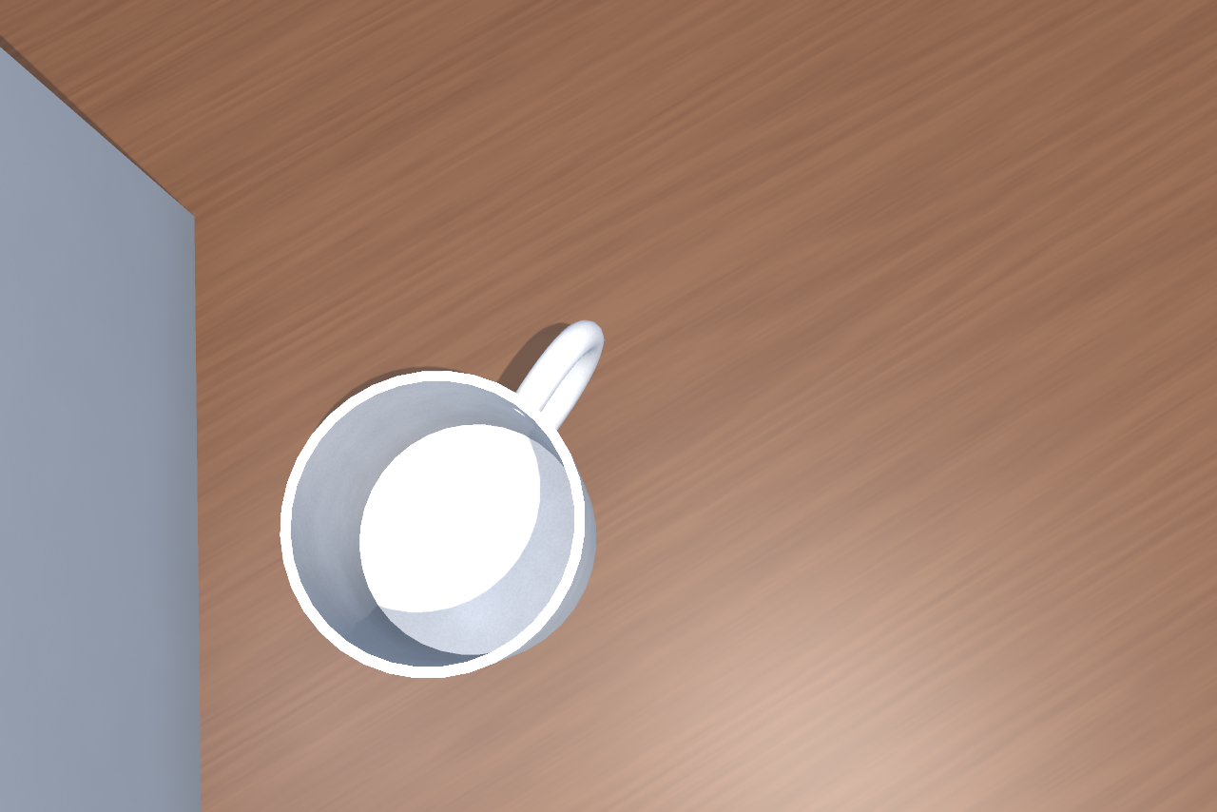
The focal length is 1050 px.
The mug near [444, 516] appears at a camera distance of 37.6 cm.
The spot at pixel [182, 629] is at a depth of 36.1 cm.
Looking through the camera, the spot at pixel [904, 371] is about 38.5 cm away.
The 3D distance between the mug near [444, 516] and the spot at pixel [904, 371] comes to 17.5 cm.
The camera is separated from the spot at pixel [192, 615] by 37.1 cm.
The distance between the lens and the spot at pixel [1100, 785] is 35.6 cm.
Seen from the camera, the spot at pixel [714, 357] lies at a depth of 38.8 cm.
